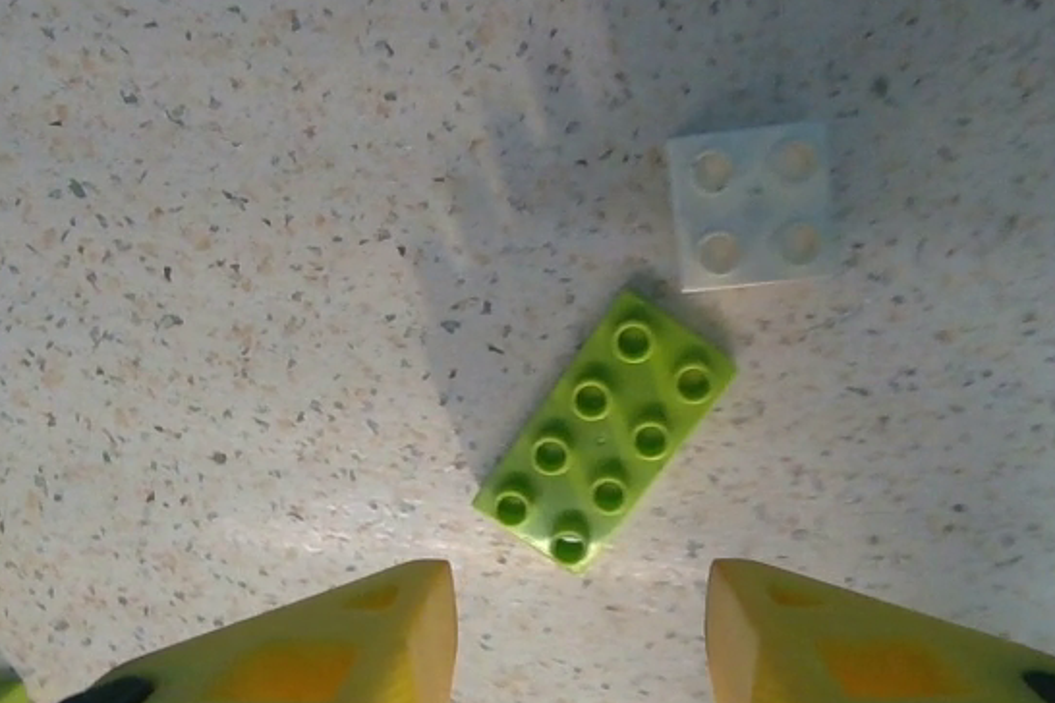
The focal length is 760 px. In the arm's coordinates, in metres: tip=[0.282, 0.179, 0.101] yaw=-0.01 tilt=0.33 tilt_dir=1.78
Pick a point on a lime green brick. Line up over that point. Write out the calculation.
Lime green brick: at (605, 429)
Spot straight below the gripper: (605, 424)
Error right in the image ≈ 0.000 m
Error up in the image ≈ -0.001 m
Image right, in the arm's axes = (cos(yaw), sin(yaw)) = (cos(-0.01), sin(-0.01)) = (1.000, -0.010)
Image up, in the arm's axes = (-sin(yaw), cos(yaw)) = (0.010, 1.000)
Move = error right · image right + error up · image up = 0.000 · (1.000, -0.010) + (-0.001) · (0.010, 1.000) = (0.000, -0.001) m
Target = tip + move = (0.282, 0.179) + (0.000, -0.001) = (0.282, 0.178) m
Distance to move = √(0.000² + (-0.001)²) = 0.001 m
Lined up before the move (within 0.02 m)? 0.001 < 0.02, so yes
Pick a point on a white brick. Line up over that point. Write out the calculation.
White brick: at (754, 199)
Spot straight below the gripper: (605, 424)
Error right in the image ≈ 0.031 m
Error up in the image ≈ 0.049 m
Image right, in the arm's axes = (cos(yaw), sin(yaw)) = (cos(-0.01), sin(-0.01)) = (1.000, -0.010)
Image up, in the arm's axes = (-sin(yaw), cos(yaw)) = (0.010, 1.000)
Move = error right · image right + error up · image up = 0.031 · (1.000, -0.010) + 0.049 · (0.010, 1.000) = (0.031, 0.049) m
Target = tip + move = (0.282, 0.179) + (0.031, 0.049) = (0.313, 0.228) m
Distance to move = √(0.031² + 0.049²) = 0.058 m
Lined up before the move (within 0.02 m)? 0.058 ≥ 0.02, so no
